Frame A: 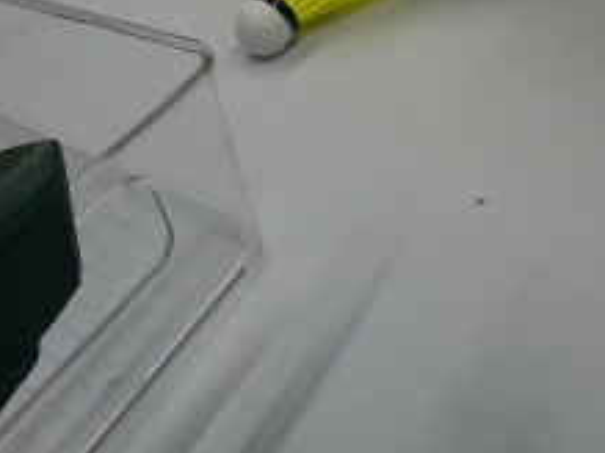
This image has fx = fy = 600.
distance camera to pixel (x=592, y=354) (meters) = 0.161
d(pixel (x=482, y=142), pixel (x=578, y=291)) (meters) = 0.072
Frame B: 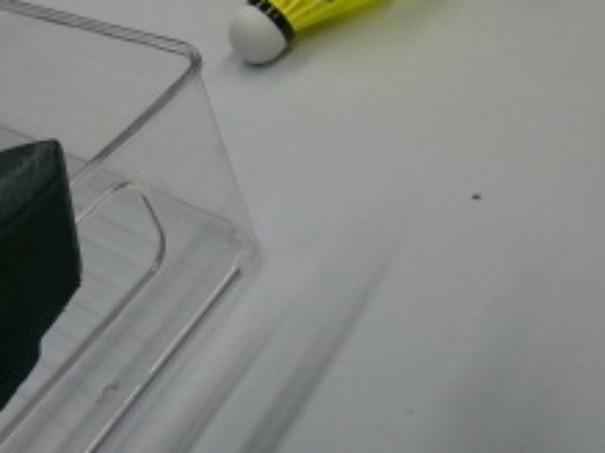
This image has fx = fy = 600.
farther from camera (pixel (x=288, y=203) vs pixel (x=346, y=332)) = pixel (x=288, y=203)
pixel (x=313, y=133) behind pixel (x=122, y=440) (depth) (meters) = 0.072
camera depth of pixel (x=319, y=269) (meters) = 0.193
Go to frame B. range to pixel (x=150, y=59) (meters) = 0.163
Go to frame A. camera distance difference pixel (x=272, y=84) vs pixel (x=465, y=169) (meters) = 0.054
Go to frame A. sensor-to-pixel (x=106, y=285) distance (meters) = 0.203
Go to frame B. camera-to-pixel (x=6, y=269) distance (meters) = 0.073
